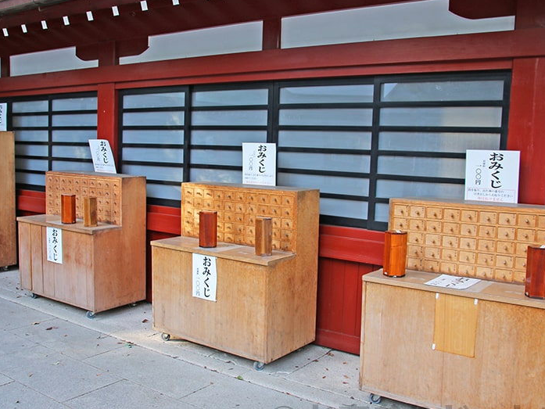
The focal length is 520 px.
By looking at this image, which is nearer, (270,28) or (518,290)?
(518,290)

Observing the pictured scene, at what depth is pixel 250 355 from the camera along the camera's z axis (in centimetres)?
427

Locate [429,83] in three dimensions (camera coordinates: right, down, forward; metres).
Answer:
(1.30, -1.00, 4.32)

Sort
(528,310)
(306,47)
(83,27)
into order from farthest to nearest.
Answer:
(83,27) > (306,47) > (528,310)

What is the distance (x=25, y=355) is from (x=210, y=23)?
3694 millimetres

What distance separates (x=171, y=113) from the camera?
19.7 ft

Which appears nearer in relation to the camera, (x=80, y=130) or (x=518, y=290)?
(x=518, y=290)

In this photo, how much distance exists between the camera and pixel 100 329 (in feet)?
16.9

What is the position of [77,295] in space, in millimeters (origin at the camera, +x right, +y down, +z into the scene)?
(-2122, 988, 5588)

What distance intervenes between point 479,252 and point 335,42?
226cm

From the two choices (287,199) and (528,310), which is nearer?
(528,310)

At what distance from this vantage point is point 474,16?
4095mm

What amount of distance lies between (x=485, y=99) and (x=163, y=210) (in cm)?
362

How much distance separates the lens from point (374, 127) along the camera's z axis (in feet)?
15.1

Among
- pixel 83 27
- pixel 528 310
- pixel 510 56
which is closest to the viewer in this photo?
pixel 528 310

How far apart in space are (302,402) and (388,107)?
2523 millimetres

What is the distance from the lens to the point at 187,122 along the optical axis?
230 inches

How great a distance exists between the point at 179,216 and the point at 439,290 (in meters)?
3.27

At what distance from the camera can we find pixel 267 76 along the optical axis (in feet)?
16.7

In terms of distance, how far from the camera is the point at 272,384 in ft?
13.2

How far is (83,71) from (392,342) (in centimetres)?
520

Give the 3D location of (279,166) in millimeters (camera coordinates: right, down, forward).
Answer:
(69, -380, 5158)

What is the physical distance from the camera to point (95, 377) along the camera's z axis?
4023 millimetres
